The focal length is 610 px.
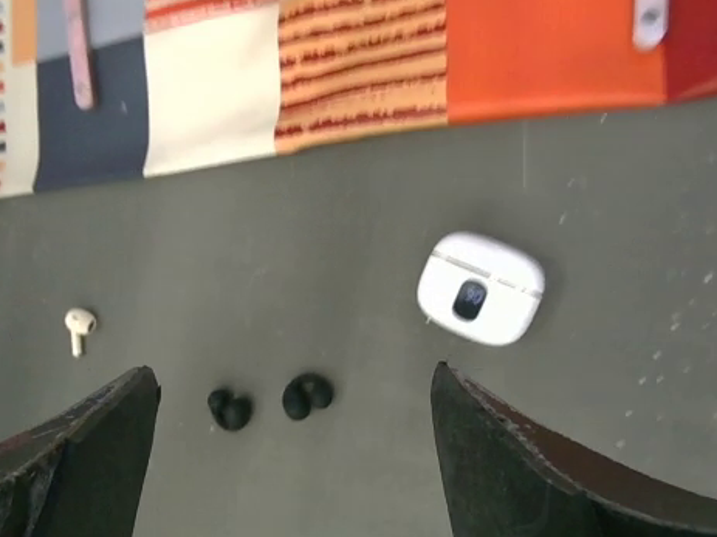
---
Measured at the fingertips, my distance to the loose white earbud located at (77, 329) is 0.272 meters.
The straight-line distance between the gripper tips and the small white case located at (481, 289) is 0.148 meters.
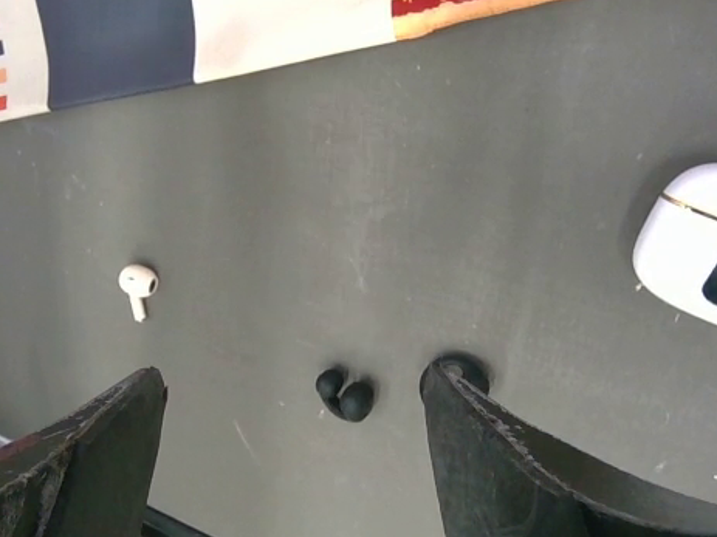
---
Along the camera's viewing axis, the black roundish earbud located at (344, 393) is 0.263 meters out.
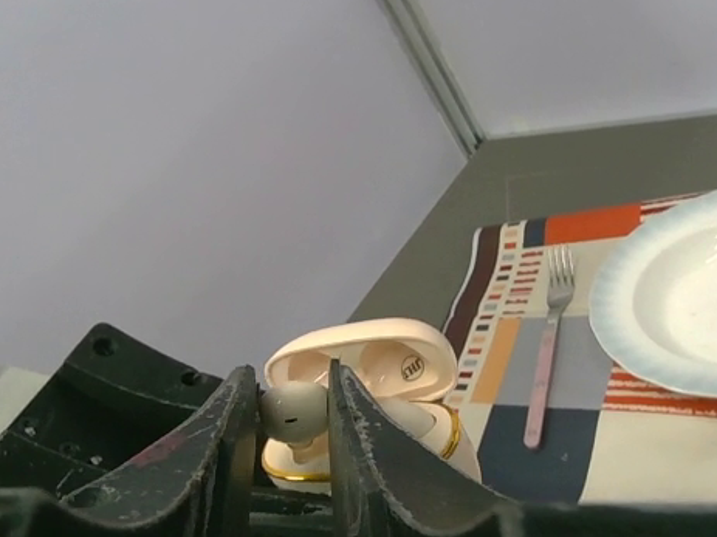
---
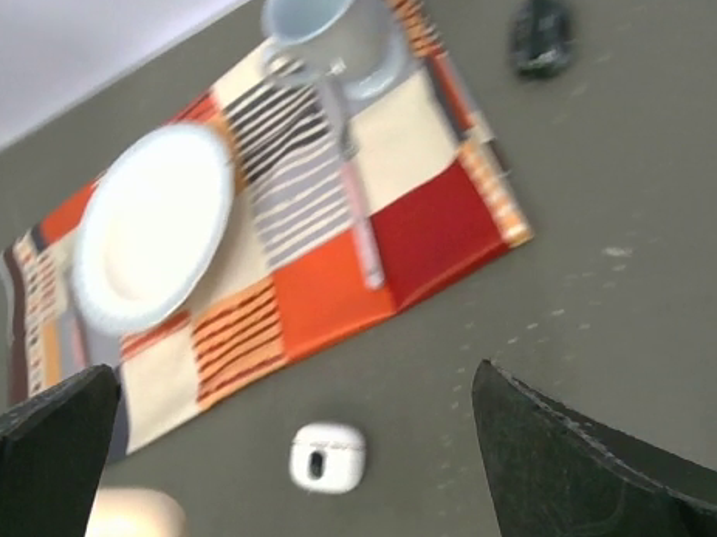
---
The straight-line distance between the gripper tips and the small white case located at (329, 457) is 0.271 meters.
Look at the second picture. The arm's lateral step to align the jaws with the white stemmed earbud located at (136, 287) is 0.081 meters left.
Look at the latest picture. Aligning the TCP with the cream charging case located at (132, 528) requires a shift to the left.
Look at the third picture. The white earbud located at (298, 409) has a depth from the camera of 0.143 meters.
